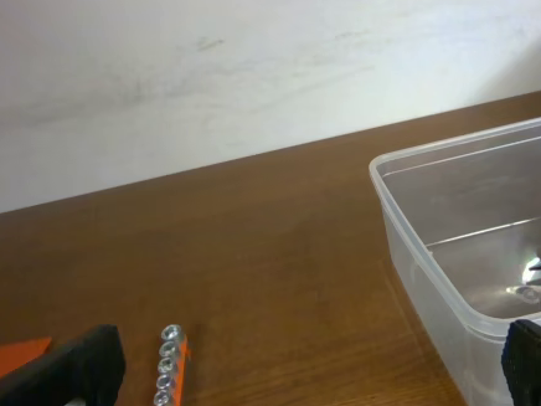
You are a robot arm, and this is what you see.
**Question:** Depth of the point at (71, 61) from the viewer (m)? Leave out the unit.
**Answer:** 0.55

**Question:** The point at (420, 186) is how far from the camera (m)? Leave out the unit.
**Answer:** 0.33

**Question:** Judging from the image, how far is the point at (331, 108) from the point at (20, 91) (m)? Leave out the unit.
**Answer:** 0.42

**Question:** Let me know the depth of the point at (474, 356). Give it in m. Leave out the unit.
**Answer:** 0.20

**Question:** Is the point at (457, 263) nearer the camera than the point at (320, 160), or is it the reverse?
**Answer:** point at (457, 263)

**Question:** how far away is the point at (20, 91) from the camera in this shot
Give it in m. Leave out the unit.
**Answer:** 0.57

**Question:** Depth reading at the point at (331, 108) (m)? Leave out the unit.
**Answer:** 0.60

